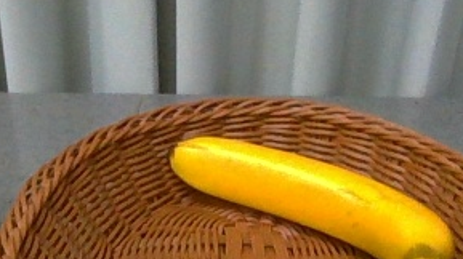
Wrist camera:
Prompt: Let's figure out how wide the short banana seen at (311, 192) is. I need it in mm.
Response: roughly 40 millimeters

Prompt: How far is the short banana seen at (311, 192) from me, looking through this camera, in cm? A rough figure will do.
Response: roughly 37 centimeters

